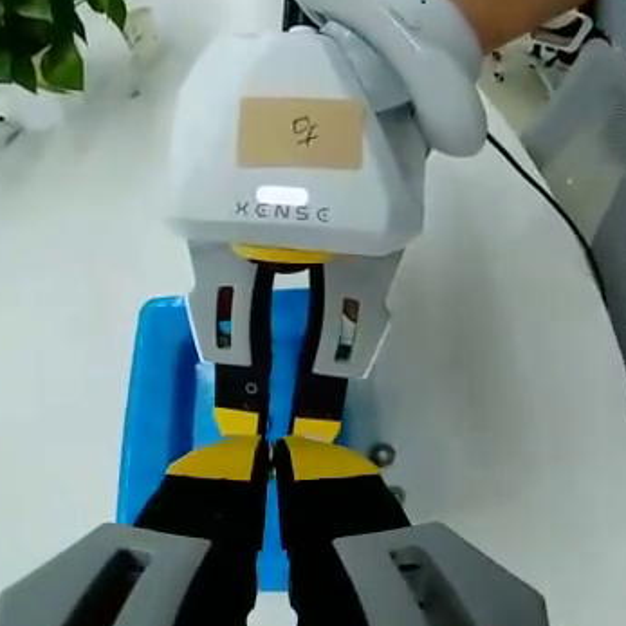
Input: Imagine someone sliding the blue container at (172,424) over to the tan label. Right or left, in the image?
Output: right
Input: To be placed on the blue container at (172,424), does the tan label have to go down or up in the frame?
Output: down
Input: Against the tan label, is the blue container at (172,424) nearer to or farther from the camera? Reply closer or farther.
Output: farther
